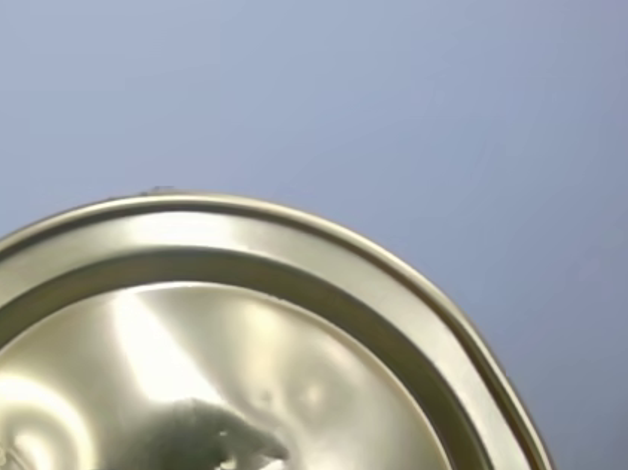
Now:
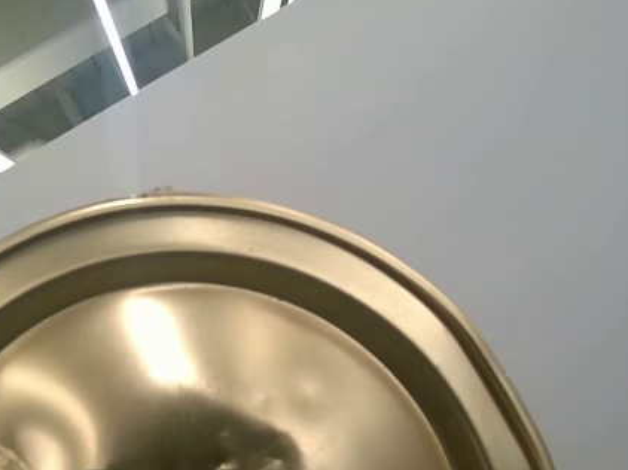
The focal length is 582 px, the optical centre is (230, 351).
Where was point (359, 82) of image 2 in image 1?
out of view
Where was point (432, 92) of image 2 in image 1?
out of view
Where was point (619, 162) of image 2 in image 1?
out of view
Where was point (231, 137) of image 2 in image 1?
out of view
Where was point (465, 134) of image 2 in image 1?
out of view
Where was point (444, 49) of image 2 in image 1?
out of view
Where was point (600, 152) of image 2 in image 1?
out of view
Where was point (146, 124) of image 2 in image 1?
out of view
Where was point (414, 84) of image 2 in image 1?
out of view
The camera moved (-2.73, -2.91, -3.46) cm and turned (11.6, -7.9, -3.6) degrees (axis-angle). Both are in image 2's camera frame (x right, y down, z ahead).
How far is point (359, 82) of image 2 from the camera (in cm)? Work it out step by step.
Same point in image 1: out of view, so can't triangulate
Estimated depth ≈ 36.6 cm
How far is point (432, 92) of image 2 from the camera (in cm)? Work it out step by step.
Same point in image 1: out of view, so can't triangulate
Estimated depth ≈ 36.1 cm
